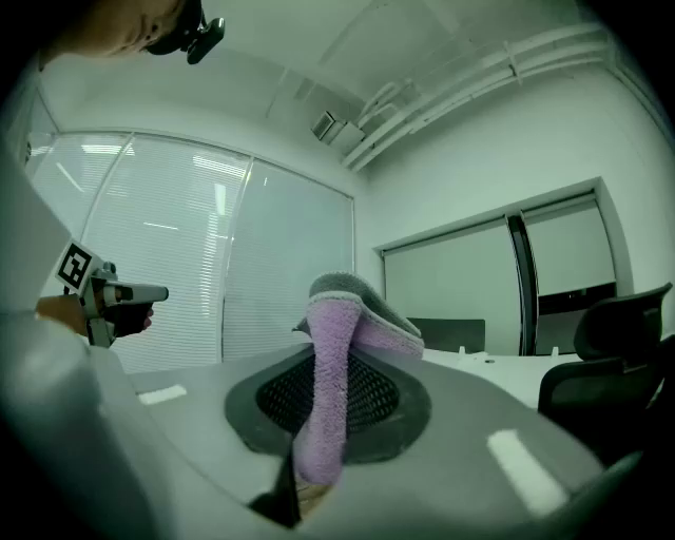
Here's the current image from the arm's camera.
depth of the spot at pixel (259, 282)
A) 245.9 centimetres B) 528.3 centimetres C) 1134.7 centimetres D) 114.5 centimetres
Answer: D)
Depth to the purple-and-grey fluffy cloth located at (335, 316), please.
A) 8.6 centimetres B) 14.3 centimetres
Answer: A)
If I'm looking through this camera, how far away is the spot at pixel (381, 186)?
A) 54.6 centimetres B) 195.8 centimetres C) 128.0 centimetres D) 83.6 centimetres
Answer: B)
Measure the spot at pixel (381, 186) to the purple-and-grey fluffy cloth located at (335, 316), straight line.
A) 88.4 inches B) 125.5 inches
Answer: A)
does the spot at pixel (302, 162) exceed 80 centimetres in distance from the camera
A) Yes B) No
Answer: A)
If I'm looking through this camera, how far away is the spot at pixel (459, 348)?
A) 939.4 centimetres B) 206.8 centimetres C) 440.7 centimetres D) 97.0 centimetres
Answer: D)
